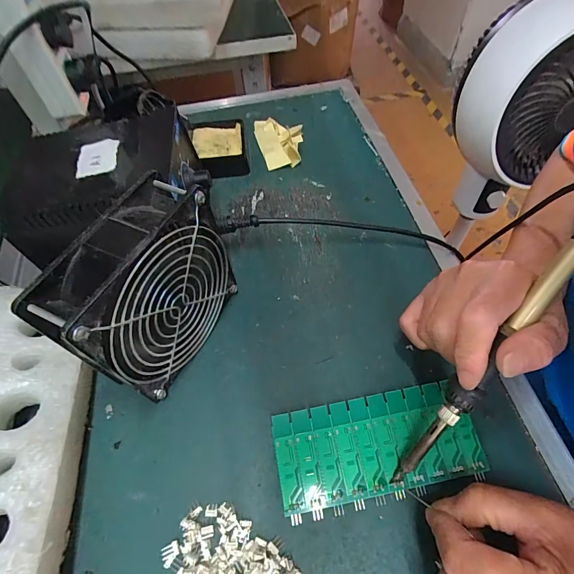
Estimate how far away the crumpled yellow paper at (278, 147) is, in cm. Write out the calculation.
Opposite edges: (270, 117), (270, 171)
Actual size ~ 6.3 cm
Size in the image = 171 - 117 = 54 px
Focal length ~ 350 px
Depth = focal length * actual size / size in the image = 350 * 6.3 / 54 = 40.8 cm
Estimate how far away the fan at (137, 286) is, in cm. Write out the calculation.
Opposite edges: (207, 174), (71, 353)
Actual size ~ 15.8 cm
Size in the image = sqrt((207 - 71)**2 + (353 - 174)**2) = 225 px
Depth = focal length * actual size / size in the image = 350 * 15.8 / 225 = 24.6 cm
